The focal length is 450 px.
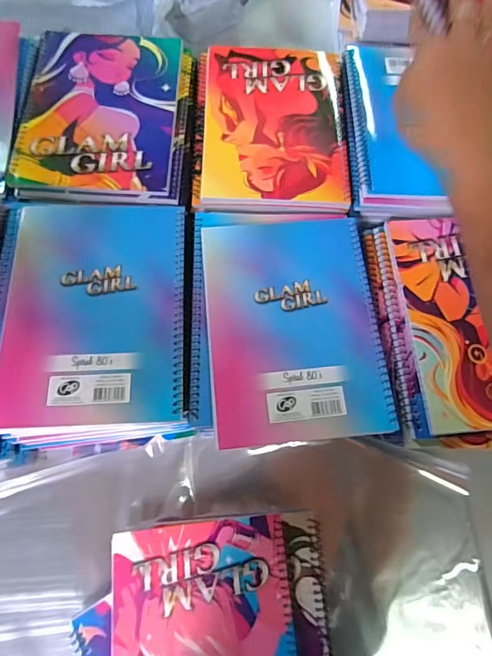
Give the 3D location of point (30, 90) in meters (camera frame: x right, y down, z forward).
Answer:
(-0.216, -0.241, 0.441)

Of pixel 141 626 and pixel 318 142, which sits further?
pixel 318 142

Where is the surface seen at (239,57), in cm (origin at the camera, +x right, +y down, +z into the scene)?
(-0.7, -30.2, 47.4)

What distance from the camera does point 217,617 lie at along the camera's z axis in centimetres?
38.8

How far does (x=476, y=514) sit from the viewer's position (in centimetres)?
44.1

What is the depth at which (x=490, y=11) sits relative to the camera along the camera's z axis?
0.314 m

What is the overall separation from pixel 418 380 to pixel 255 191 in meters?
0.227

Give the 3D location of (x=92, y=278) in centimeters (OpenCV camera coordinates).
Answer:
(-13.3, -4.6, 39.5)

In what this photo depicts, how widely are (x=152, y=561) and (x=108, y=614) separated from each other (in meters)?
0.053

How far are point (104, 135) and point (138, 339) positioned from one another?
209 millimetres

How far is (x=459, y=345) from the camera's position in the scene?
0.385 meters

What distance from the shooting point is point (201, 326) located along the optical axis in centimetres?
39.2

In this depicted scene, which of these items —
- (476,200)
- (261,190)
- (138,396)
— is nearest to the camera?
(476,200)

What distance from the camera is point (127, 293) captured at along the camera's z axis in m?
0.393

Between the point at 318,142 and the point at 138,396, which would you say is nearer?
the point at 138,396

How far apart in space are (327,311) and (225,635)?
277mm

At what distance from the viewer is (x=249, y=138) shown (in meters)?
0.442

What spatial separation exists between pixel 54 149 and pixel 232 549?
40.1 cm

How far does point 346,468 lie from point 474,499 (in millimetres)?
227

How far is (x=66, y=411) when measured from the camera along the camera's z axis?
363 millimetres

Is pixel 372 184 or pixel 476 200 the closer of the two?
pixel 476 200

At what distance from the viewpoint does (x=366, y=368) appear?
0.377 m

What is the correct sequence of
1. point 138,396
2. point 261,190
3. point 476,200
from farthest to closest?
1. point 261,190
2. point 138,396
3. point 476,200
